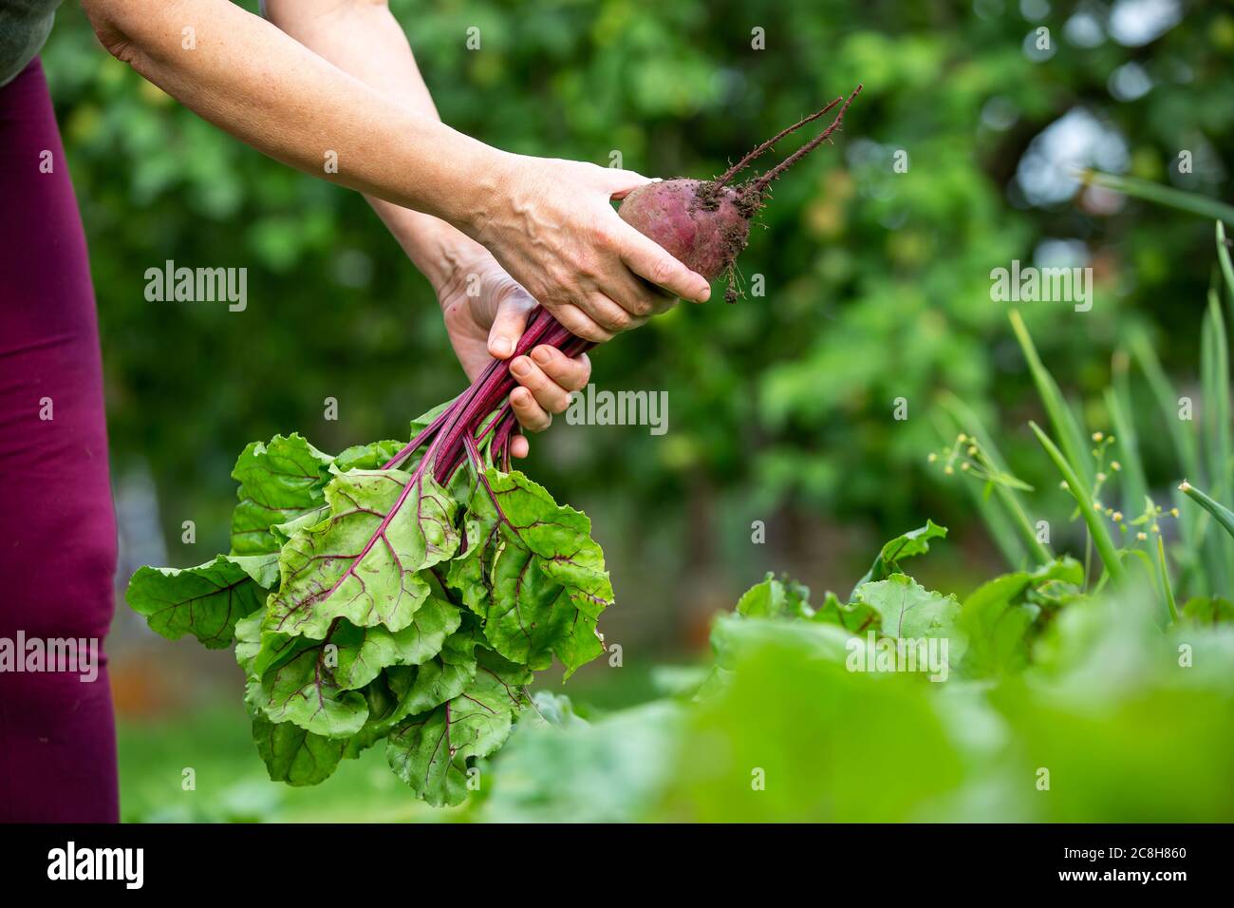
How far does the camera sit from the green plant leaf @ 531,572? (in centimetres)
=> Approximately 107.4 cm
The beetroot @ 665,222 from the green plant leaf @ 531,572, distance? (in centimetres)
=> Approximately 23.3 cm
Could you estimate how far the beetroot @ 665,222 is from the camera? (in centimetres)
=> Approximately 113.0 cm
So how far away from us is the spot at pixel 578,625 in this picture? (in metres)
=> Approximately 1.078 m
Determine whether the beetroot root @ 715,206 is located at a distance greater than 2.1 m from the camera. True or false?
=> False
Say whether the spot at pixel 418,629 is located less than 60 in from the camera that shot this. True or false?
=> True
